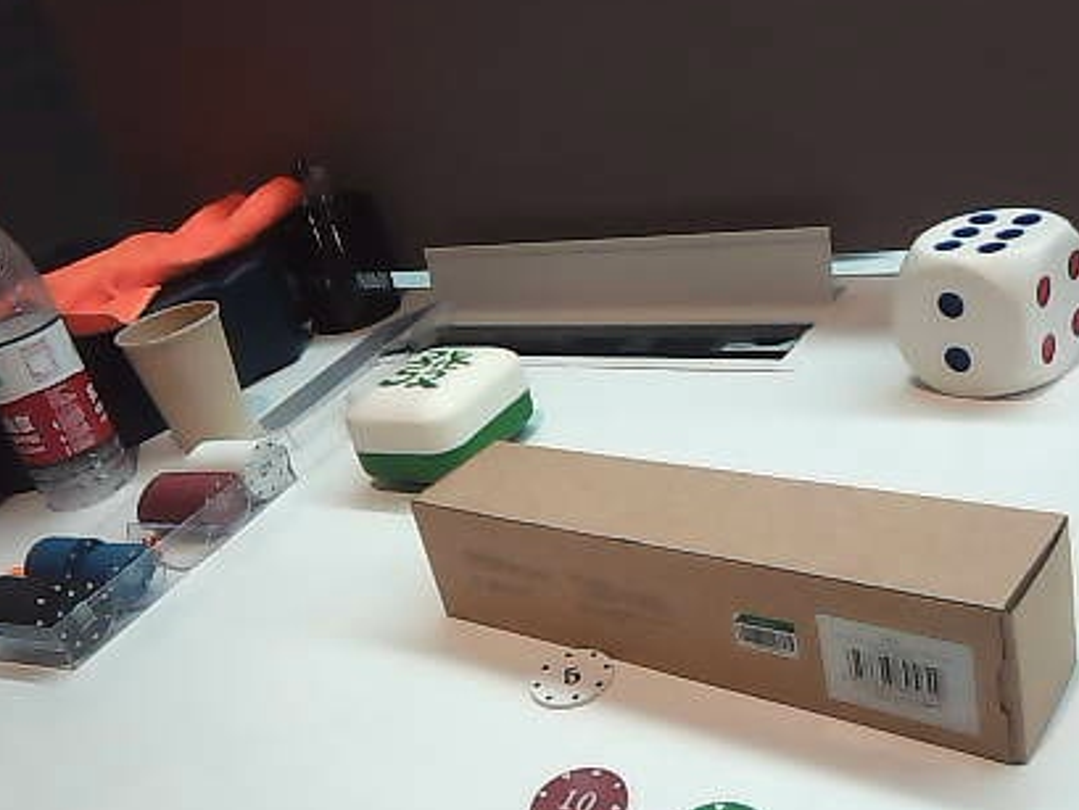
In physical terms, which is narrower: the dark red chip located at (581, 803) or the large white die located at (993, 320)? The dark red chip
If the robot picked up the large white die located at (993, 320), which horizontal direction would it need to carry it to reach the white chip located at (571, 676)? Left
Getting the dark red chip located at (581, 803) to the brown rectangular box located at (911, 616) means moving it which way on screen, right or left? Right
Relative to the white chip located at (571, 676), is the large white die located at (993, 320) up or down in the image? Up
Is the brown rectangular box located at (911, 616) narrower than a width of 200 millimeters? Yes
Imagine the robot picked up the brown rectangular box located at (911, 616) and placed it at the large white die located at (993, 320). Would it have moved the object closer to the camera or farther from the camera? Farther
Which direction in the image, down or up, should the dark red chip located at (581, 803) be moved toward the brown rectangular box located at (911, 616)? Up
